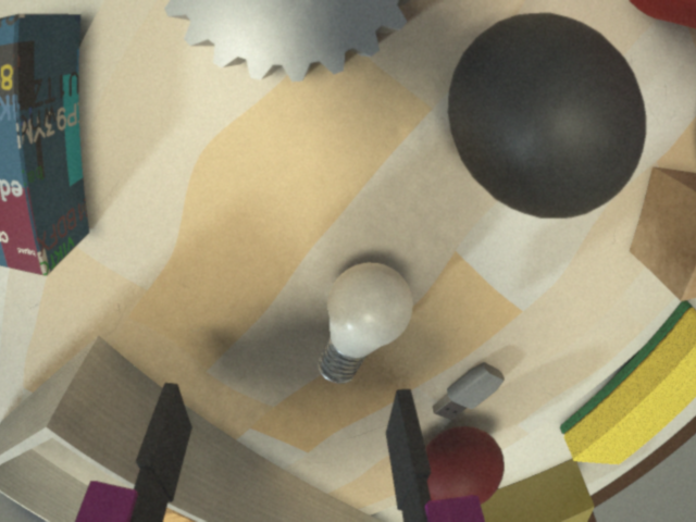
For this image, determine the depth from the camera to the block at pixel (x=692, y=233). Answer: 8.9 cm
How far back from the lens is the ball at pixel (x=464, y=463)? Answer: 14.2 cm
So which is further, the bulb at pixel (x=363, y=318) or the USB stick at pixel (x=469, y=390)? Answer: the USB stick
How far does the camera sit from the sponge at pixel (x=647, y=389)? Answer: 14.4 cm
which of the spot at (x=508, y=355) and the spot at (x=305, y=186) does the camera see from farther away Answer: the spot at (x=508, y=355)
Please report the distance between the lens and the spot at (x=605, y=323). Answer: 14.5 cm
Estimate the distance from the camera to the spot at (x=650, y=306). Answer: 14.3 cm
